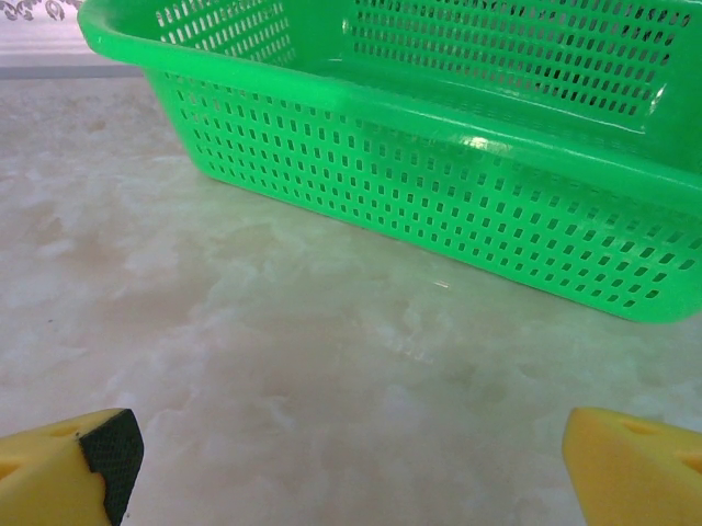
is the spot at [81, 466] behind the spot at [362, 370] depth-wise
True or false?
false
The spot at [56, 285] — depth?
approximately 8.6 inches
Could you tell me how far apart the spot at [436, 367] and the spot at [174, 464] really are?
approximately 4.5 inches
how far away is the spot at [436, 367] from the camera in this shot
approximately 7.7 inches
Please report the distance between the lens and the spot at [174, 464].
approximately 6.4 inches
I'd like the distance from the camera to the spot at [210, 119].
approximately 8.7 inches
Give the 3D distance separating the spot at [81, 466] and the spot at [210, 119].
approximately 7.3 inches
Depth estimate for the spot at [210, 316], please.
approximately 8.2 inches
